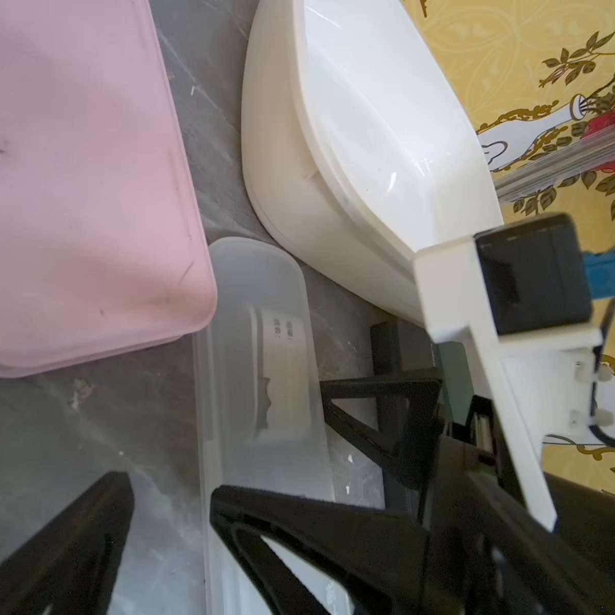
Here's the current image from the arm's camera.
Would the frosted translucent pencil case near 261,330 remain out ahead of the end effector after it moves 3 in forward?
yep
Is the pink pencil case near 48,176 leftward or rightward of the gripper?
Left!
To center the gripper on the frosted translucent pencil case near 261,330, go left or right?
Left, that's it.
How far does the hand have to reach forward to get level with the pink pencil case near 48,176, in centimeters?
Around 7.0 cm forward.
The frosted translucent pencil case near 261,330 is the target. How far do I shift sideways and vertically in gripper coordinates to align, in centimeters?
Move 1.6 cm left and 2.3 cm down.
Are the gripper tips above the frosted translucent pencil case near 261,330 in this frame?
Nope.
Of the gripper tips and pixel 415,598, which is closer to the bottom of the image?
Pixel 415,598 is closer to the bottom edge than the gripper tips.
